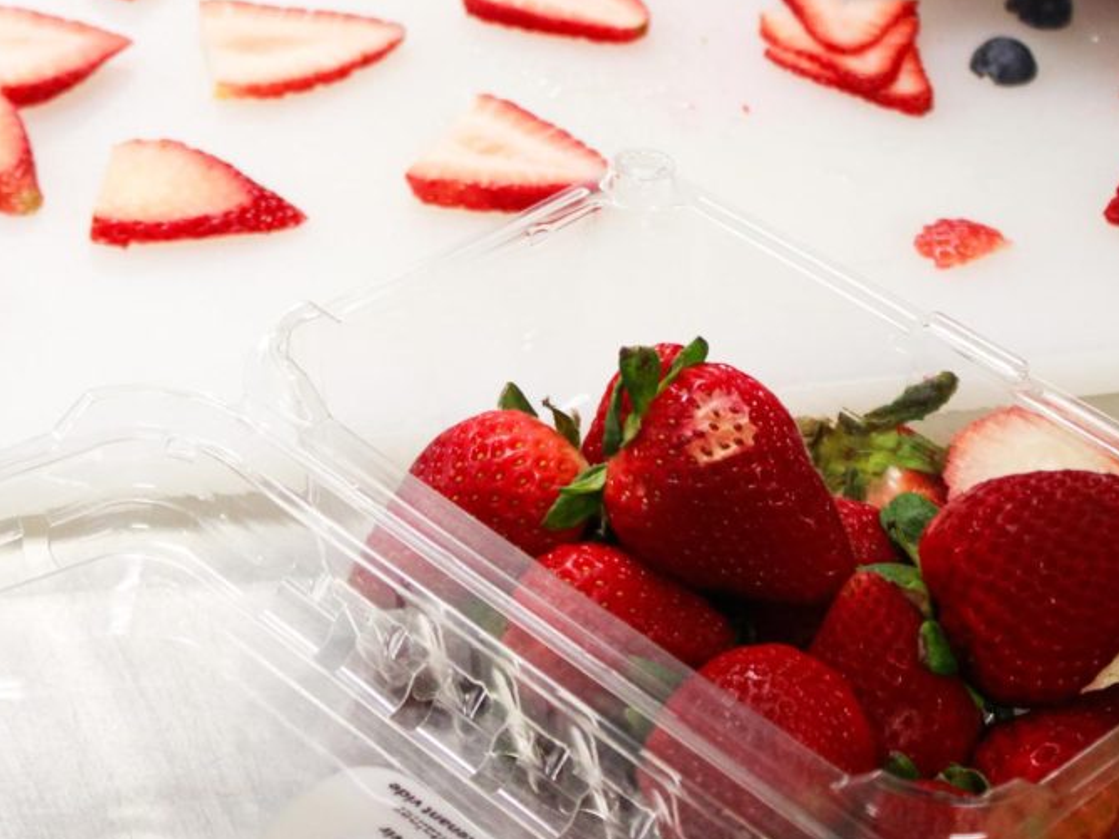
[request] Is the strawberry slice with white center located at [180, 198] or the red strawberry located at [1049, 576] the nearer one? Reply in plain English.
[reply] Going with the red strawberry.
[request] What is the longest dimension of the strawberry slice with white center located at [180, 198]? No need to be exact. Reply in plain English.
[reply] Around 39mm long.
